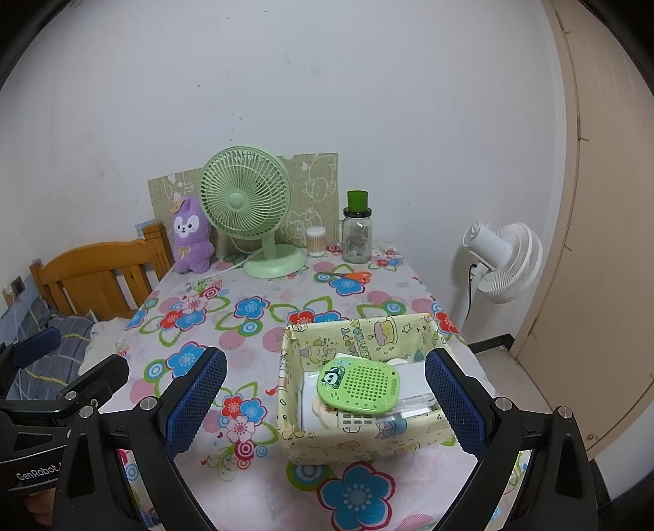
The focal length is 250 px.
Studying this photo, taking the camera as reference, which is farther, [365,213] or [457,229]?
[457,229]

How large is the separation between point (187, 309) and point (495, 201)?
1.06m

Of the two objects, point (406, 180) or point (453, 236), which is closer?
point (406, 180)

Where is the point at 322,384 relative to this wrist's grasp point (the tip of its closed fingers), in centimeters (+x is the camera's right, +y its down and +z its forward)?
(-0.4, 7.8, 13.2)

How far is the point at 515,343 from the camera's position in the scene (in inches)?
44.82

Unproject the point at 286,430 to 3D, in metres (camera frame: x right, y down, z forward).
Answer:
(-0.035, 0.134, 0.195)

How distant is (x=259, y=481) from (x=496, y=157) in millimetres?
1081

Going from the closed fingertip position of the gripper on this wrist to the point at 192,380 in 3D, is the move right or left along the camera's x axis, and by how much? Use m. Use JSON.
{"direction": "left", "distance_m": 0.053}

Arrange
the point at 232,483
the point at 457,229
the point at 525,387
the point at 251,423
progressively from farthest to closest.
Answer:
the point at 525,387 → the point at 457,229 → the point at 251,423 → the point at 232,483

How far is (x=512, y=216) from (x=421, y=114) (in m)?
0.57

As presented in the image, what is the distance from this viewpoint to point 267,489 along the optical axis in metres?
0.21

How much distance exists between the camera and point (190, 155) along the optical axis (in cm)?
60.0

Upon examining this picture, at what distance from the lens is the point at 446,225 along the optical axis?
80.5 centimetres

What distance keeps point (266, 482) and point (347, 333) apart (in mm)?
220

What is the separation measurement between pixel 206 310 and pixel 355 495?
1.519 ft

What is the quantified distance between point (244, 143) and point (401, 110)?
1.541 feet

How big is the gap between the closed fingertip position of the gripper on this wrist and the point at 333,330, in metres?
0.19

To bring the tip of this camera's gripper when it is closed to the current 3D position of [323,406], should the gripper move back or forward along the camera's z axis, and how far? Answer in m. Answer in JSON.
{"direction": "forward", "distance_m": 0.166}

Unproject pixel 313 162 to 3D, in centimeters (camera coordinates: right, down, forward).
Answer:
(-3.5, -33.8, 66.7)

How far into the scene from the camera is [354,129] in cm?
62.4

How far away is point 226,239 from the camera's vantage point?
0.75 m

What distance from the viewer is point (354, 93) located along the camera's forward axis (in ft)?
1.86

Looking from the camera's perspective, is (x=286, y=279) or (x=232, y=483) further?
(x=286, y=279)

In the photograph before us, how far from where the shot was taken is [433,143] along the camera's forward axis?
2.156 ft

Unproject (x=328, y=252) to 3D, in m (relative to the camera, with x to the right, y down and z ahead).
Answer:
(0.008, -0.081, 0.739)

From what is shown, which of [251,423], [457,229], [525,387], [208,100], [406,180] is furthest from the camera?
[525,387]
